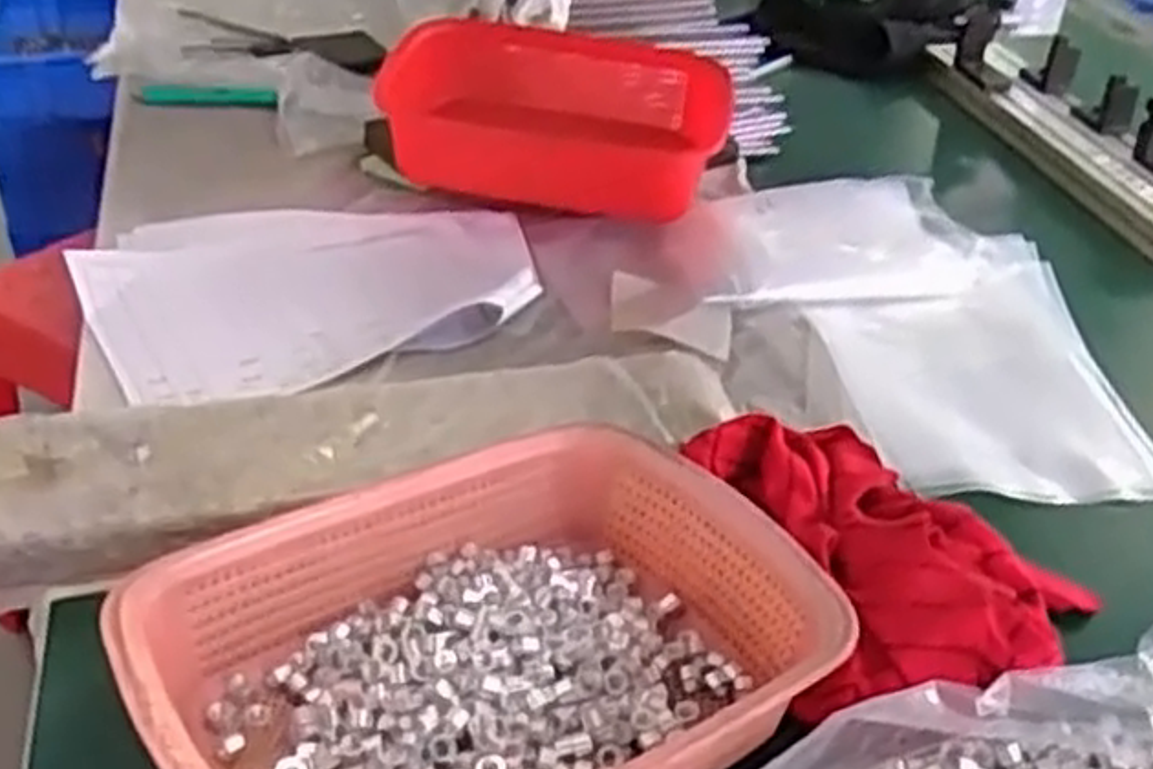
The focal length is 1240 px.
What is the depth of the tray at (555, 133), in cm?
110.4
